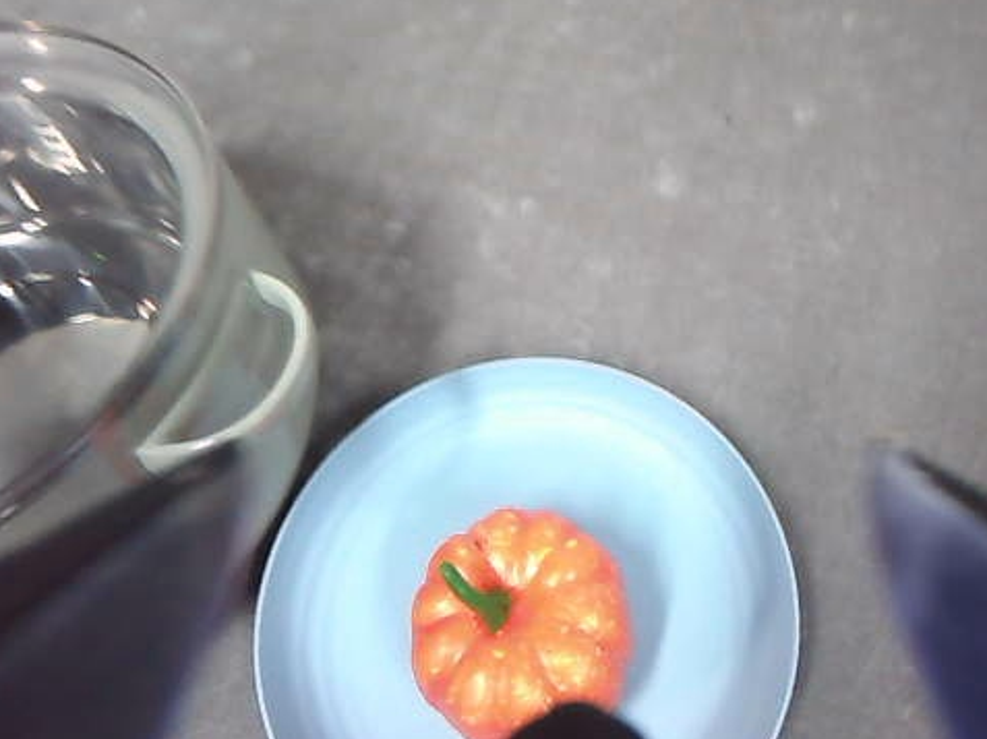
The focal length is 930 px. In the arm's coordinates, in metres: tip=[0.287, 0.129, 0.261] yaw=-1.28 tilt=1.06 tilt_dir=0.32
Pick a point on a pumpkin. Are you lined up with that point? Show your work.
Pumpkin: at (524, 619)
Going straight down, the gripper lands: below the image
Offset right in the image ≈ -0.018 m
Offset up in the image ≈ 0.045 m
Image right, in the arm's axes = (cos(yaw), sin(yaw)) = (cos(-1.28), sin(-1.28)) = (0.287, -0.958)
Image up, in the arm's axes = (-sin(yaw), cos(yaw)) = (0.958, 0.287)
Move = offset right * image right + offset up * image up = -0.018 * (0.287, -0.958) + 0.045 * (0.958, 0.287) = (0.038, 0.030) m
Goal = tip + move = (0.287, 0.129) + (0.038, 0.030) = (0.325, 0.159) m
Length of the move = sqrt(0.038^2 + 0.030^2) = 0.048 m
Lined up (within 0.02 m)? 0.048 >= 0.02, so no
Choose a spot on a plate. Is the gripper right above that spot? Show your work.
Plate: at (712, 512)
Going straight down, the gripper lands: below the image
Offset right in the image ≈ 0.054 m
Offset up in the image ≈ 0.103 m
Image right, in the arm's axes = (cos(yaw), sin(yaw)) = (cos(-1.28), sin(-1.28)) = (0.287, -0.958)
Image up, in the arm's axes = (-sin(yaw), cos(yaw)) = (0.958, 0.287)
Move = offset right * image right + offset up * image up = 0.054 * (0.287, -0.958) + 0.103 * (0.958, 0.287) = (0.114, -0.022) m
Goal = tip + move = (0.287, 0.129) + (0.114, -0.022) = (0.401, 0.107) m
Length of the move = sqrt(0.114^2 + (-0.022)^2) = 0.116 m
Lined up (within 0.02 m)? 0.116 >= 0.02, so no
